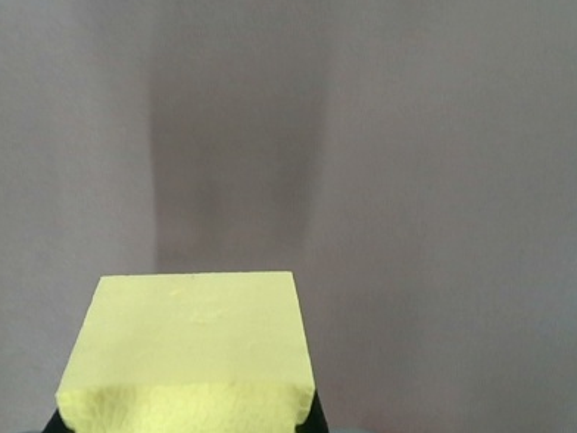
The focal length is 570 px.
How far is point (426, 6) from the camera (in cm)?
22.9
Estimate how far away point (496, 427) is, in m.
0.29
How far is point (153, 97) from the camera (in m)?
0.23
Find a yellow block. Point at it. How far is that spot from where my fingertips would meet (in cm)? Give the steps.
Where the fingertips would meet: at (194, 398), depth ≈ 16.4 cm
Yellow block: at (184, 395), depth ≈ 12.3 cm
Ahead = object depth - fingertip depth = 12.3 - 16.4 = -4.1 cm
Right of the fingertips ≈ 0.1 cm
Down from the fingertips ≈ -1.5 cm
Straight-line distance = √(ahead² + right² + down²) = √((-4.1)² + 0.1² + (-1.5)²) = 4.4 cm
